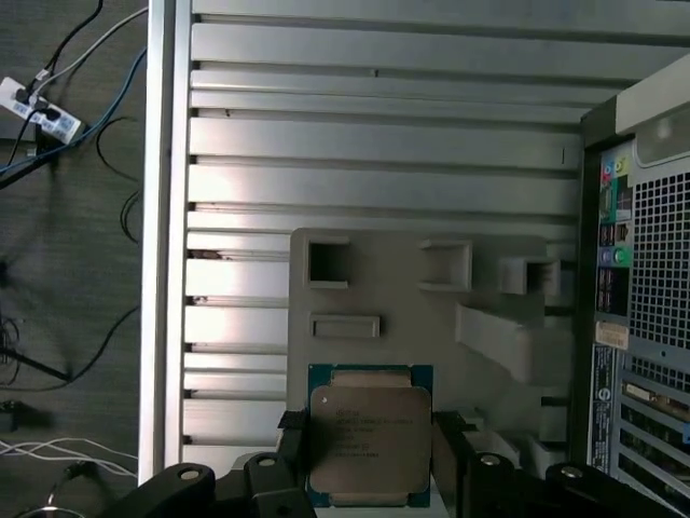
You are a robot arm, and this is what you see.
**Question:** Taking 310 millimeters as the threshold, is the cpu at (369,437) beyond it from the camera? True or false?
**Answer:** false

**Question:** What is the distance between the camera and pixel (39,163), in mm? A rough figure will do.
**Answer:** 1125 millimeters

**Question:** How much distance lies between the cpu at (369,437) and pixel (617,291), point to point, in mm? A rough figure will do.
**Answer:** 275 millimeters

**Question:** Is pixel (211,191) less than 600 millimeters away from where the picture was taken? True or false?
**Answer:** true

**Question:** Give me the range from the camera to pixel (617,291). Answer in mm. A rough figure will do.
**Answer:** 327 millimeters

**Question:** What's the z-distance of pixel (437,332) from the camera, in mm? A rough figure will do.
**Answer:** 360 millimeters

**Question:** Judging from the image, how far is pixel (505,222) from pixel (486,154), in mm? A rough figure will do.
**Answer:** 60 millimeters

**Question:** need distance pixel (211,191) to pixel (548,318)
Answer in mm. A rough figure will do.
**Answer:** 309 millimeters

